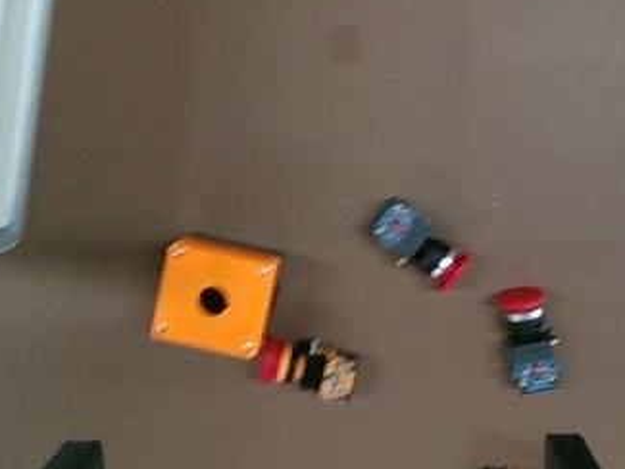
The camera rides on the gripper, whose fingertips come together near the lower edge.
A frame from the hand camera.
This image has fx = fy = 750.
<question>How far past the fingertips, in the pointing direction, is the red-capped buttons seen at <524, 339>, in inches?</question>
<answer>Roughly 16.3 inches.</answer>
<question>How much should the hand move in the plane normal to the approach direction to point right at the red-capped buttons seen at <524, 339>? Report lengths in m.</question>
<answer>Go 0.127 metres right and 0.106 metres down.</answer>
